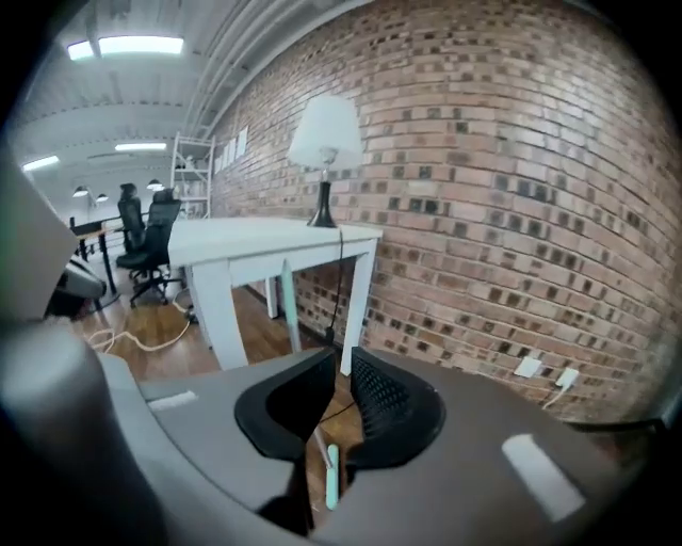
Say the depth of the surface at (422, 173).
487 millimeters
Say the depth of the surface at (394, 347).
689 millimeters
What's the as-the-crow-flies distance from the surface at (422, 173) to the surface at (339, 386)?
1014 millimeters
How far into the scene is the surface at (243, 162), counting from the camera?
1204 millimeters
